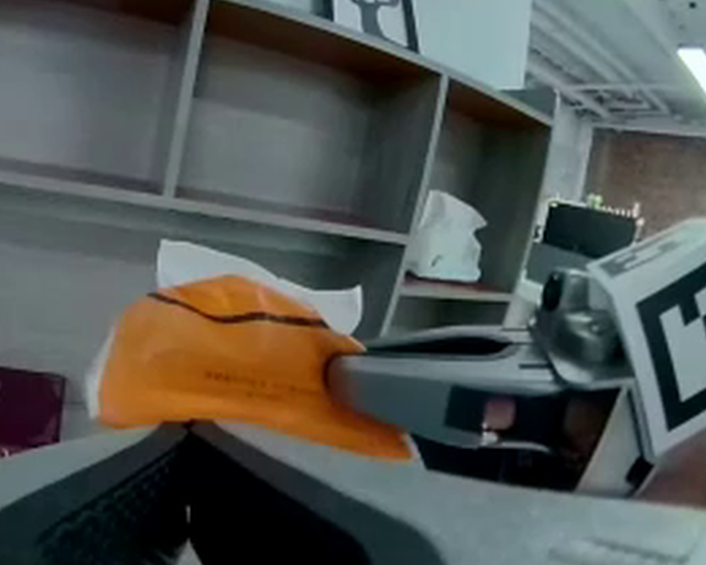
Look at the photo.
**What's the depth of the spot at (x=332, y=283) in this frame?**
about 65cm

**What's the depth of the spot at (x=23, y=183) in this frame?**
about 27cm

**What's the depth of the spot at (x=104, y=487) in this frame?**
about 7cm

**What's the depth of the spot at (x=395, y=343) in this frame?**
about 23cm

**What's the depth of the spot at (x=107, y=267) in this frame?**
about 46cm

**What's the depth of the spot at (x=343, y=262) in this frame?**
about 64cm

